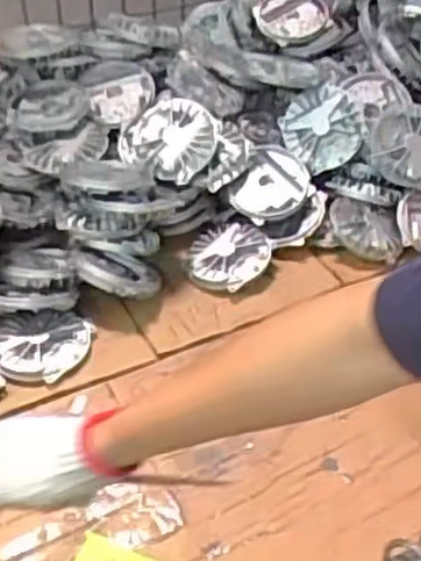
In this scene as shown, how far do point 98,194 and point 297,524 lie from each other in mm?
431

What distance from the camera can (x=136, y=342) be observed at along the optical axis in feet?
3.013

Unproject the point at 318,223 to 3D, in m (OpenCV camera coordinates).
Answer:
(0.138, -0.073, 1.024)

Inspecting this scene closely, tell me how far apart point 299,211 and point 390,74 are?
0.746 ft

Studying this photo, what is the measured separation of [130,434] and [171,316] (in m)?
0.368

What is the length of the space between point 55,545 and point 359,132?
2.025 feet

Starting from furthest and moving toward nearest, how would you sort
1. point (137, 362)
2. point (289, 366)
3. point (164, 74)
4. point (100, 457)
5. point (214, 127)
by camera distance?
1. point (164, 74)
2. point (214, 127)
3. point (137, 362)
4. point (100, 457)
5. point (289, 366)

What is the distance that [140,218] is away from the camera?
95.3 cm

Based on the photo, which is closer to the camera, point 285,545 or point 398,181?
point 285,545

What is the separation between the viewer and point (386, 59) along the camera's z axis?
3.466 ft

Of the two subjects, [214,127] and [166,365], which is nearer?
[166,365]

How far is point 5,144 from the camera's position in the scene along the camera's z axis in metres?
1.098

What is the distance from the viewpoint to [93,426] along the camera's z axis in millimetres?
594

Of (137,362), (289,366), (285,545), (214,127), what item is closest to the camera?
(289,366)

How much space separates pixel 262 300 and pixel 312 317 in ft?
1.531

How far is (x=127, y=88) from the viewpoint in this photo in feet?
3.683

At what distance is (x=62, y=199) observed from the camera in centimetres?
104.2

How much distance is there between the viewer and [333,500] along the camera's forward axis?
796mm

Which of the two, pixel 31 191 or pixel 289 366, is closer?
pixel 289 366

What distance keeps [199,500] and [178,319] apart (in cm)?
22.6

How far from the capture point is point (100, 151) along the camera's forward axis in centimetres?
107.1

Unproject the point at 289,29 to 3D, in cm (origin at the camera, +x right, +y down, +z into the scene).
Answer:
(11.8, -37.9, 119.7)

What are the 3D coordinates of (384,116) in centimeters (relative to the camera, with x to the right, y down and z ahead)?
(22.7, -21.4, 103.4)
